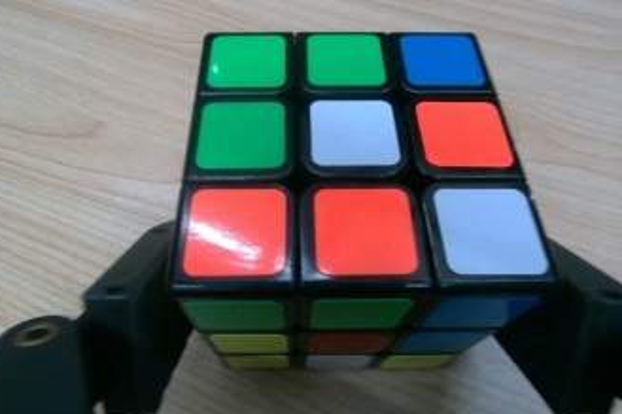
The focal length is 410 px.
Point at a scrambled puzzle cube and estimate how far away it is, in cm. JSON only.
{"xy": [348, 189], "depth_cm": 6.0}
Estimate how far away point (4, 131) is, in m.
0.14
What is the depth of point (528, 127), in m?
0.14
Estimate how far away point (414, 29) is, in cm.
17.1
